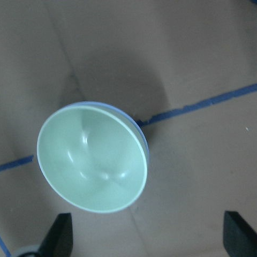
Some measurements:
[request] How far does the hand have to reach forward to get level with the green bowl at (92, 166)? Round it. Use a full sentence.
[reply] Measured along the approach axis, the fingertips are short of the green bowl at (92, 166) by 18 cm.
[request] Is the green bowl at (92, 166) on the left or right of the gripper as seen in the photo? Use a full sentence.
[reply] Relative to the end effector, the green bowl at (92, 166) falls on the left.
